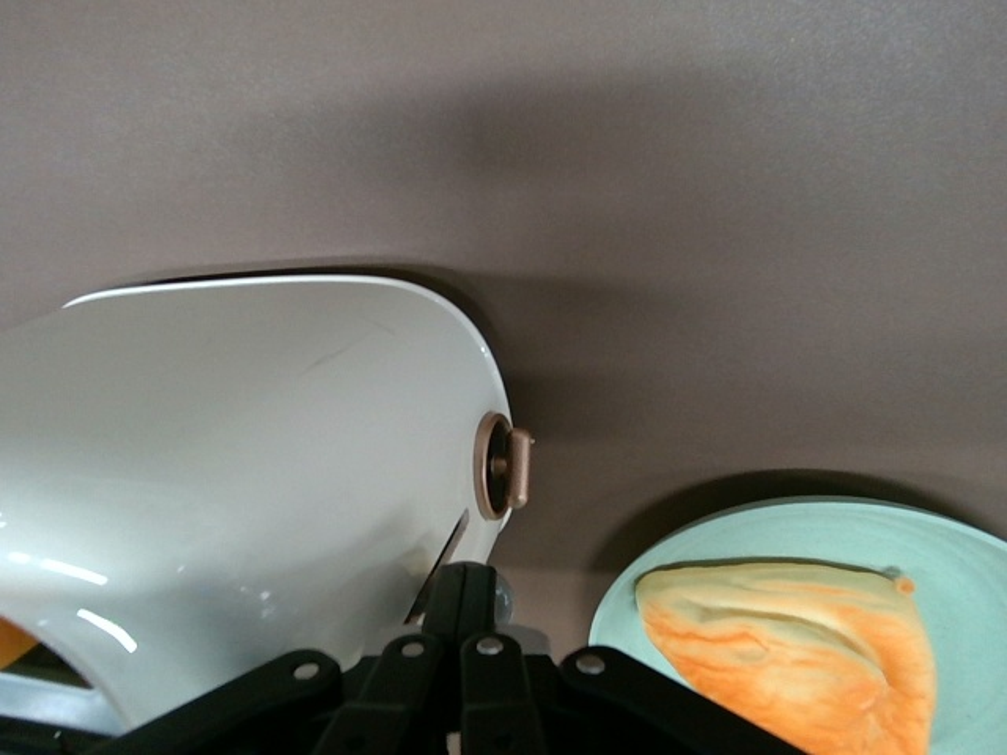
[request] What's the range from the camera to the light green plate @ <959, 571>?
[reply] About 240 mm
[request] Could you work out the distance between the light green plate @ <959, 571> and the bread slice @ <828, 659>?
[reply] About 66 mm
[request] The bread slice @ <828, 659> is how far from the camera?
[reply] About 229 mm
